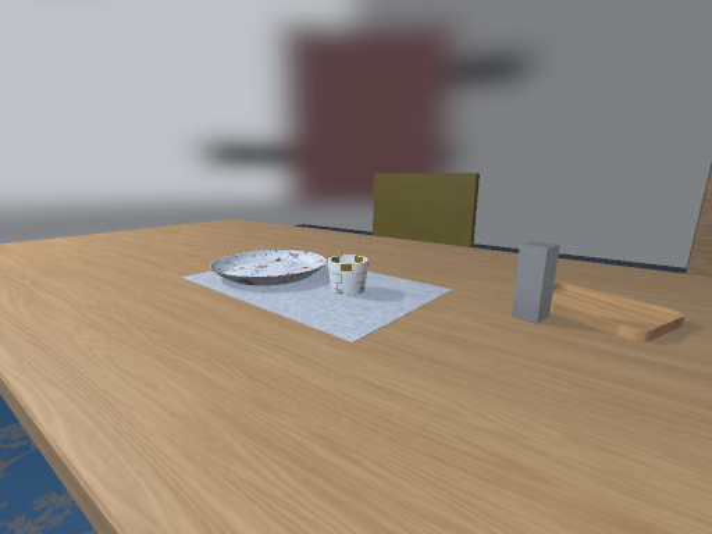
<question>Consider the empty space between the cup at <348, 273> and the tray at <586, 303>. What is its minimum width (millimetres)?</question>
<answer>206</answer>
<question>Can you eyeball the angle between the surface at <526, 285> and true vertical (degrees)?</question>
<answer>0</answer>
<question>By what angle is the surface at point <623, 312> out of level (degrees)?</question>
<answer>2</answer>
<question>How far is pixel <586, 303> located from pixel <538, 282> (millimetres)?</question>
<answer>120</answer>
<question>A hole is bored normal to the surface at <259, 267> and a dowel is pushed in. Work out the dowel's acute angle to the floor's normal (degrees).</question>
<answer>1</answer>
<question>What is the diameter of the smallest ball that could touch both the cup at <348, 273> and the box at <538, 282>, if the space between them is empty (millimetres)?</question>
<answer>191</answer>
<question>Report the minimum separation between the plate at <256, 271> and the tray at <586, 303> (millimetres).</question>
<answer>289</answer>
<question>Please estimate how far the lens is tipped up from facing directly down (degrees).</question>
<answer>76</answer>
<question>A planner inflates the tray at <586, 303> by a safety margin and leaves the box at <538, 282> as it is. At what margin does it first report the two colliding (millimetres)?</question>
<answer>14</answer>
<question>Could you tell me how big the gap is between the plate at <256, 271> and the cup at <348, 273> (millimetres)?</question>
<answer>37</answer>
